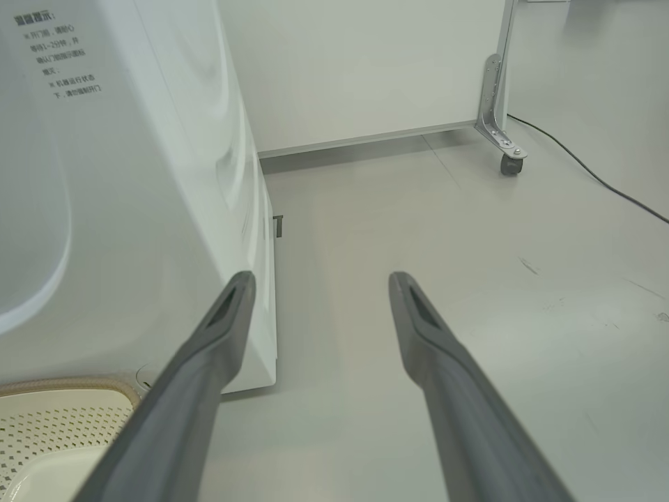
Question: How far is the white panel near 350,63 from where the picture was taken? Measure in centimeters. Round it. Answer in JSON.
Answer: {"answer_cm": 74}

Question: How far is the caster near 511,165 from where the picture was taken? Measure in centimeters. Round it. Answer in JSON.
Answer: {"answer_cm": 77}

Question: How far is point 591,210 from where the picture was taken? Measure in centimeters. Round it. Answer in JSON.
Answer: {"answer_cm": 67}

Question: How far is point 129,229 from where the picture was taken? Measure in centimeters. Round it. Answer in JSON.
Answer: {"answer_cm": 25}

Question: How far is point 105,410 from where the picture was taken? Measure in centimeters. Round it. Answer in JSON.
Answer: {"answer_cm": 35}

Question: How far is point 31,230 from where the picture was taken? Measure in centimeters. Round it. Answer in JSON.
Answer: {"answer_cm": 25}

